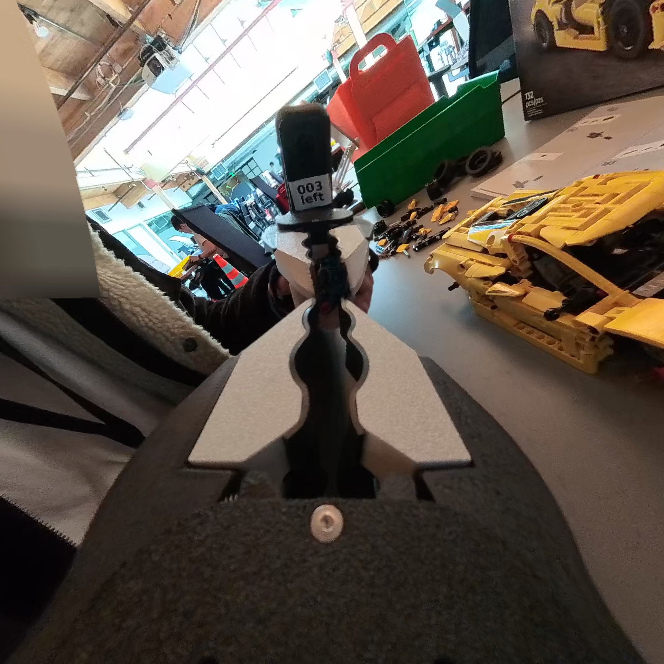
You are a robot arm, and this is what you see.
### depth of the surface at column 367, row 24
I need it in meters. Answer in JSON.
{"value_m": 4.70}

### Work out how far the surface at column 87, row 20 is from the camera's viewpoint. I need it in meters. Answer in JSON.
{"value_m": 3.33}

### which one is more distant the surface at column 345, row 5 or the surface at column 388, row 58
Answer in JSON.
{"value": "surface at column 345, row 5"}

### Which of the two, the surface at column 269, row 68 or the surface at column 27, row 619, is further from the camera? Answer in JSON.
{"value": "surface at column 269, row 68"}

### I need to know: is the surface at column 228, row 69 over 10 meters from the camera? Answer in JSON.
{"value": false}

